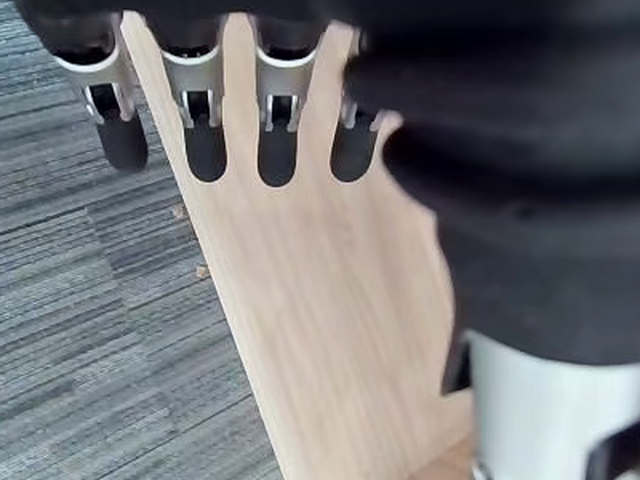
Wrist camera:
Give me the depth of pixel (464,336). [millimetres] About 62 mm
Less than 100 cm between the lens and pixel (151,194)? Yes
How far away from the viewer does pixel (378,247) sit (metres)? About 0.662 m
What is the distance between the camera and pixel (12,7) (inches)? About 19.7 in
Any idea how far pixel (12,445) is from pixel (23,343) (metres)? About 0.114 m
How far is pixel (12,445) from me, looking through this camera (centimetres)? About 49.2 cm
